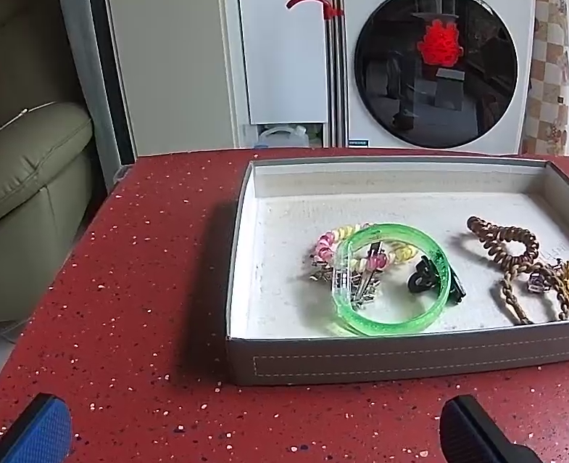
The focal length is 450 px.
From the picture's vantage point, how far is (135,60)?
36.69 inches

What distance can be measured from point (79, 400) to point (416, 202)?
0.307 meters

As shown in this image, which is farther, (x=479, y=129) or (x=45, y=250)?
(x=479, y=129)

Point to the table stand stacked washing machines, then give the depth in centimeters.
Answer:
[439,64], 116.6 centimeters

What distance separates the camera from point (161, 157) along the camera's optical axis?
0.504 m

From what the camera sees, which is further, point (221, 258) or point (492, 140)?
point (492, 140)

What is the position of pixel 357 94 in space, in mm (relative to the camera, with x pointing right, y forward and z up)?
(211, 1231, 392)

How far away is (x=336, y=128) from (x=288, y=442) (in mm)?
973

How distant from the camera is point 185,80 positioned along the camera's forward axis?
95.8 centimetres

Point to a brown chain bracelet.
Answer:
(515, 300)

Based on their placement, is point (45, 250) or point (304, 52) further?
point (304, 52)

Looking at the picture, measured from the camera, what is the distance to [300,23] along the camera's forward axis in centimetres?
116.6

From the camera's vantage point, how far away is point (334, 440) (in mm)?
198

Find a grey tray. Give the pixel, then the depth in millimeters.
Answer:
(439,358), 217 millimeters

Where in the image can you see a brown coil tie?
(504,238)

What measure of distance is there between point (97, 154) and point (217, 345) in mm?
1034

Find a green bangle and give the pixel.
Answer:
(396,321)

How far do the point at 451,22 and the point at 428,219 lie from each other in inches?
39.55

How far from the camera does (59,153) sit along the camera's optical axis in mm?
830

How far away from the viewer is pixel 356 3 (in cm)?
109.1

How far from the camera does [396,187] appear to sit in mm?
395

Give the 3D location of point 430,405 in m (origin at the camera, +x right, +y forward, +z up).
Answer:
(0.077, 0.212, -0.089)

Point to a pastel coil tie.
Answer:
(327, 245)
